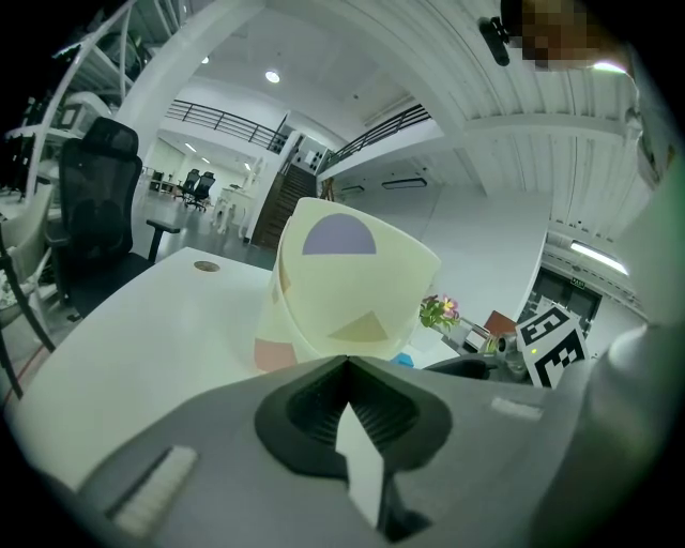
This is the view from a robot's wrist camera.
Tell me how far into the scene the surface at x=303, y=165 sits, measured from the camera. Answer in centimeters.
Its depth is about 501.6 centimeters.
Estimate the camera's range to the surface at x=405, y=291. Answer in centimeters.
I'd say 11.9 centimeters.
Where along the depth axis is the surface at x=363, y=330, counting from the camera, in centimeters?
That's 12.0 centimeters.
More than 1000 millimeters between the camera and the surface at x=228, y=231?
yes
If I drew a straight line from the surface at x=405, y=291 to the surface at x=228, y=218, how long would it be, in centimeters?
Roughly 317.3 centimeters in a straight line.
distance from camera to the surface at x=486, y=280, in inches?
It's roughly 69.8 inches from the lens.
